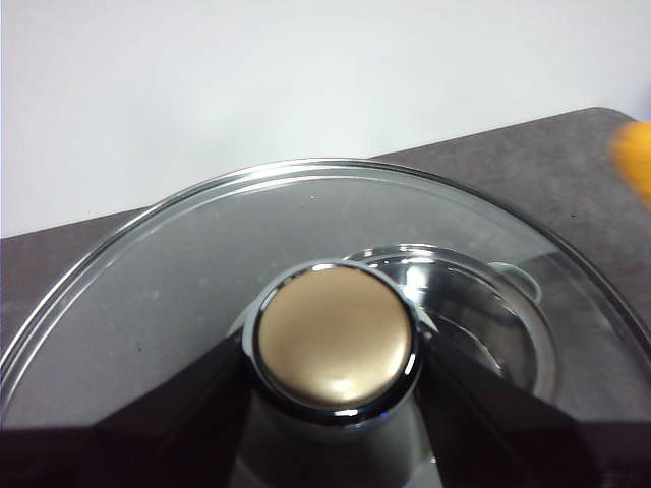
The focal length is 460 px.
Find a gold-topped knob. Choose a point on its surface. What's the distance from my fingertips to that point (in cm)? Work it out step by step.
Where the fingertips would meet: pixel (332, 337), depth ≈ 13.3 cm
Gold-topped knob: pixel (336, 327), depth ≈ 10.2 cm
Ahead = object depth - fingertip depth = 10.2 - 13.3 = -3.1 cm
Right of the fingertips ≈ 0.1 cm
Down from the fingertips ≈ -0.8 cm
Distance = √(ahead² + right² + down²) = √((-3.1)² + 0.1² + (-0.8)²) = 3.2 cm
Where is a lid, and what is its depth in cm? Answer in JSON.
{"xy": [159, 294], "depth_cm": 62.1}
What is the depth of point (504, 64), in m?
0.864
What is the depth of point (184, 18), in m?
0.601
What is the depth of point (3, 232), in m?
0.700
